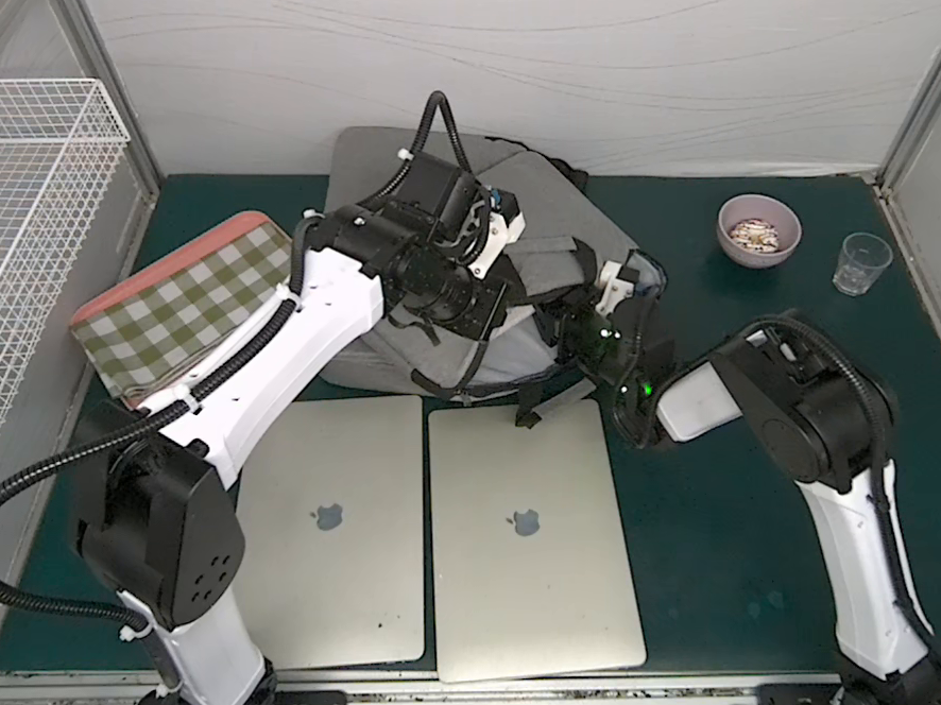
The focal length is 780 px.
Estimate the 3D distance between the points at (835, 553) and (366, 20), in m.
0.83
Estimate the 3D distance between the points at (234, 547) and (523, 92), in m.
0.80
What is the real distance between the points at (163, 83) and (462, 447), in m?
0.68
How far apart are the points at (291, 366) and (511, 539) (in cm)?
46.0
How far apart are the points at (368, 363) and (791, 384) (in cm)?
50.9
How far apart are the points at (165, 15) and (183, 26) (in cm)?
3.2
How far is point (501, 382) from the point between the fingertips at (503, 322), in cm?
11.8
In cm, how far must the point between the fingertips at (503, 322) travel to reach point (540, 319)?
13.1
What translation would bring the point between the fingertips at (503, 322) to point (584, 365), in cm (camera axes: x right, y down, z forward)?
9.6, 5.9, 8.0
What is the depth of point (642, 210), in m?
1.11
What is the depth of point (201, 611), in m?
0.49
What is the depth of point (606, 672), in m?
0.80
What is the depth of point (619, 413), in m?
0.86
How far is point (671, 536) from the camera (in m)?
0.89
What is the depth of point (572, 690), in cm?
78.8
